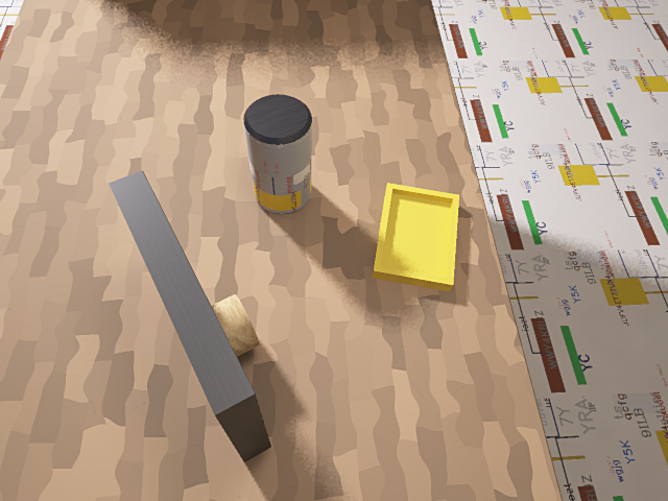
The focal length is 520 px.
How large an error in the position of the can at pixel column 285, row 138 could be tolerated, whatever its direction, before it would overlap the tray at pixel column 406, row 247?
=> roughly 3.3 inches
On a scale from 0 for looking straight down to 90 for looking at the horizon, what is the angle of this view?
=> roughly 31°
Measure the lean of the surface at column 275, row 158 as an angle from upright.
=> roughly 0°
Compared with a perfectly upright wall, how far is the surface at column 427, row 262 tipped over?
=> roughly 90°
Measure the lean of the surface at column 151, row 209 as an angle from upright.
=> roughly 90°
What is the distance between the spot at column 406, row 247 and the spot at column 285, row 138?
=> roughly 7.0 inches
